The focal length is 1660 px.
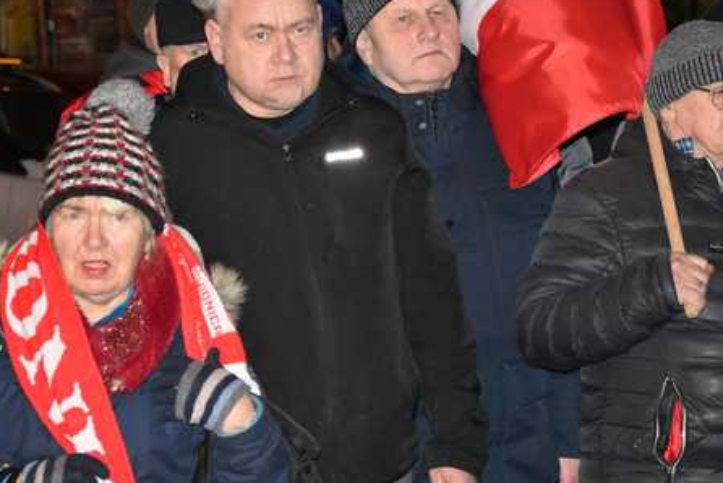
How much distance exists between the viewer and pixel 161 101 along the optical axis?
4956 mm

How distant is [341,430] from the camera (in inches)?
168

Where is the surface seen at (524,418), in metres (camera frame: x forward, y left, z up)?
(4.80, -0.47, -0.51)

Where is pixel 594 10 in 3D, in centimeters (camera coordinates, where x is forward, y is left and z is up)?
(520, -73, 73)

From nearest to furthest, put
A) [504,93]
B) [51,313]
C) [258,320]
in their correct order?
1. [51,313]
2. [258,320]
3. [504,93]

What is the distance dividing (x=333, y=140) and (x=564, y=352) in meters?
0.81

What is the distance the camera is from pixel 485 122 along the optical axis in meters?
4.90

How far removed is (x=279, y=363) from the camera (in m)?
4.25

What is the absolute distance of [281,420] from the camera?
3.79m

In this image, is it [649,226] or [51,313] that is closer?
[51,313]

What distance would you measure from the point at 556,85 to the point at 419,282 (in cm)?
94

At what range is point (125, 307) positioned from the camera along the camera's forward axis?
3761 mm

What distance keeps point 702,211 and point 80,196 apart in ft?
5.33

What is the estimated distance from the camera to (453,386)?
14.6ft

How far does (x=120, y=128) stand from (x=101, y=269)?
343 mm

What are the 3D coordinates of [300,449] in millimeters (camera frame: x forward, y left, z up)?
(3773, 138, -473)

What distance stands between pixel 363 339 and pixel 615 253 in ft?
2.26

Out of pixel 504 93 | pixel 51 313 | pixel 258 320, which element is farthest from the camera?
pixel 504 93

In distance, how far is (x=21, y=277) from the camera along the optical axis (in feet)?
12.0

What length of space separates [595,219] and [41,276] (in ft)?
4.83

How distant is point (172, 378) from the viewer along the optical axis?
12.2 feet

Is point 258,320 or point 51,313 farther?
point 258,320

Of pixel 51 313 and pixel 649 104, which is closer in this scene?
pixel 51 313
